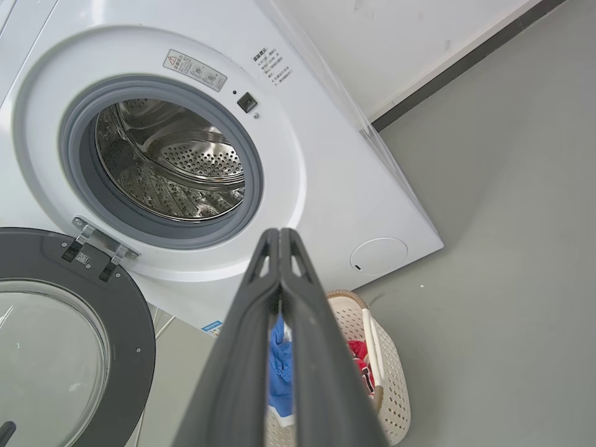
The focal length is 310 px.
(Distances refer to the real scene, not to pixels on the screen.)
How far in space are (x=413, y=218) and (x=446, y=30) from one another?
669mm

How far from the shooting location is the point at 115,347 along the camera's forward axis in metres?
0.545

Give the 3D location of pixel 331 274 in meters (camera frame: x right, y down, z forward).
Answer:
(0.070, 0.109, 0.665)

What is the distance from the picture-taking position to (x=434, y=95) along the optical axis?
1.010 meters

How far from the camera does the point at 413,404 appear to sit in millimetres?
526

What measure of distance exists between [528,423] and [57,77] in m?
0.800

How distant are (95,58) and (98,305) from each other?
41.9cm

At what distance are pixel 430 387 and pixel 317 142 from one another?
1.462 feet

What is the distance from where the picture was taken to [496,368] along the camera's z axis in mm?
484

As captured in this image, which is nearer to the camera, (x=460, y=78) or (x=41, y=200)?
(x=41, y=200)

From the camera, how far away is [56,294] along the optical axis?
497 millimetres

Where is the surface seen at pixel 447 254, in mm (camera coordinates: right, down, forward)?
(304, 64, 652)

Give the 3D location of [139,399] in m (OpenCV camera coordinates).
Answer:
(-0.305, 0.340, 0.563)

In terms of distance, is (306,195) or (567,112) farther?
(567,112)

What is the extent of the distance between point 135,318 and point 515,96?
102.2 cm

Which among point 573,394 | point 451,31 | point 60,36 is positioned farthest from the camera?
point 451,31

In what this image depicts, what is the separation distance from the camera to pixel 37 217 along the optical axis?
0.537 meters

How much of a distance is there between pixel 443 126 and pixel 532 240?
44.9 centimetres

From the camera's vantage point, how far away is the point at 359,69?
95.3cm

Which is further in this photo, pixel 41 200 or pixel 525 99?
pixel 525 99

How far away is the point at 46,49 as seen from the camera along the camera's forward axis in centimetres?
36.0

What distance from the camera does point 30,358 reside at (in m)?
0.463

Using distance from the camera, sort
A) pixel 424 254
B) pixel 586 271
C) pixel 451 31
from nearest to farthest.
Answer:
pixel 586 271 < pixel 424 254 < pixel 451 31
